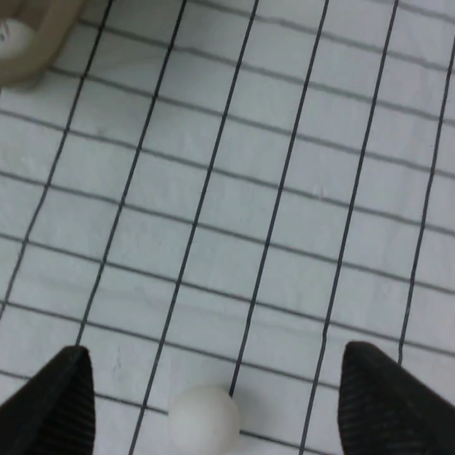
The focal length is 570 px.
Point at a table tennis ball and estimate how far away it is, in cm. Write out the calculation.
Position in the image: (202, 416)
Endpoints: (169, 420), (239, 420)
Apparent span = 239 - 169 = 70 px
Actual span ≈ 4.3 cm
Distance = focal length × actual span / apparent span = 570 × 4.3 / 70 = 35.0 cm
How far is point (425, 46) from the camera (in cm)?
41.5
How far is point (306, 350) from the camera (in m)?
0.364
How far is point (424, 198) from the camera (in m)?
0.400
